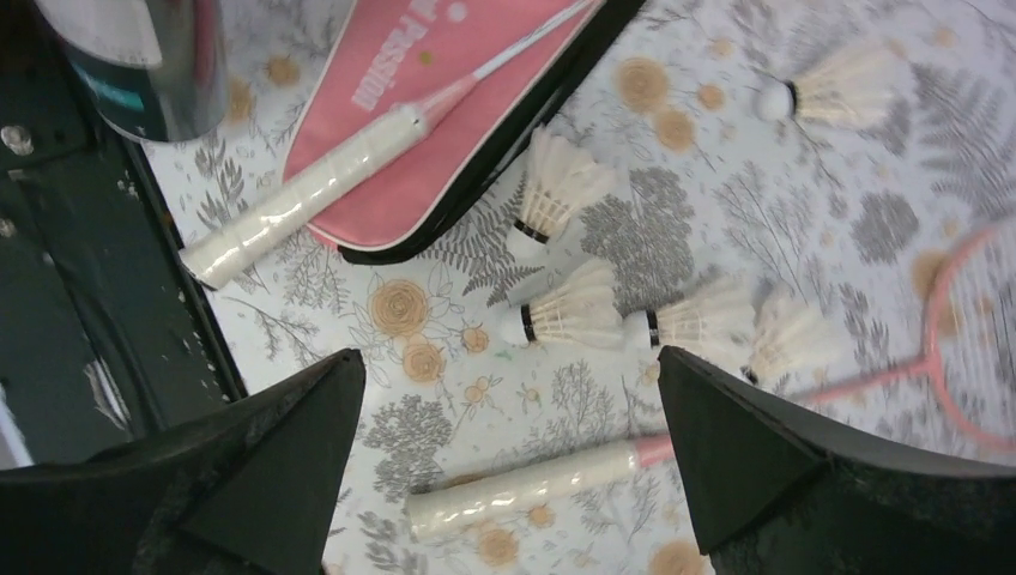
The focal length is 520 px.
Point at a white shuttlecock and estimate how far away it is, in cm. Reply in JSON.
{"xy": [569, 182], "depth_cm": 32.4}
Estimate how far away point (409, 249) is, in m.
0.346
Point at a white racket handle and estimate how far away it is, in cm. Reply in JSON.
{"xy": [237, 244], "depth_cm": 30.0}
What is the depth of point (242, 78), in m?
0.336
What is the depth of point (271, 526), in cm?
9.3
